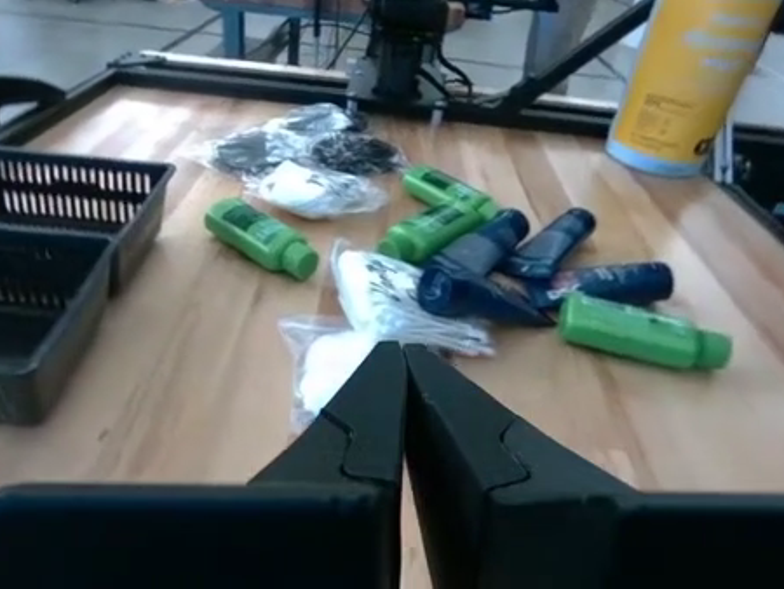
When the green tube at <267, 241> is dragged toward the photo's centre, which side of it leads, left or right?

Right

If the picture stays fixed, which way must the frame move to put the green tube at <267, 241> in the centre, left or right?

Left

